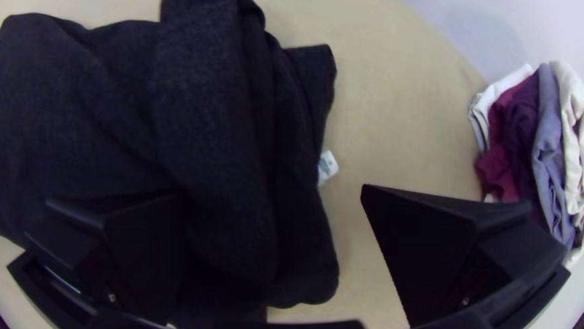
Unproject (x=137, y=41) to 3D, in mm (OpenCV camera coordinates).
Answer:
(-96, -71, 101)

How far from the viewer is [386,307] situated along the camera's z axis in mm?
163

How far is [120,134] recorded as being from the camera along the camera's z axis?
9.9cm

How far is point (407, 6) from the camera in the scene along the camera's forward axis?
217 millimetres

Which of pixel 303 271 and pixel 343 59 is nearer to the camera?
pixel 303 271

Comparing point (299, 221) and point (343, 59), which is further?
point (343, 59)

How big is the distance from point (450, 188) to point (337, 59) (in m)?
0.174

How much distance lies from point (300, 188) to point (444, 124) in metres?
0.193

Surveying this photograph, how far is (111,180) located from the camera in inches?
3.95

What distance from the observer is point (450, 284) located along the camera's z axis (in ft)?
0.155

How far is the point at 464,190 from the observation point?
0.686 feet

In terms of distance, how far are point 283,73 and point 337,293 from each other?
153 millimetres

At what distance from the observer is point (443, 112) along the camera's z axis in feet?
0.681

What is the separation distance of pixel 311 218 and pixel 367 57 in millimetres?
151

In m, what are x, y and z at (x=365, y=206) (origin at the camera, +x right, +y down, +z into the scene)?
(0.035, 0.021, 0.105)

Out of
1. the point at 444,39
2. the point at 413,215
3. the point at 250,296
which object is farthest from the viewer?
the point at 444,39

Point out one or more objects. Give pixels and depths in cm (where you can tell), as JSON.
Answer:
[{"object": "dark cloth", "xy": [211, 113]}, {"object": "small white tag", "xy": [329, 167], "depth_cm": 14.3}]

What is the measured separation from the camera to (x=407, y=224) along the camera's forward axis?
7.1 cm
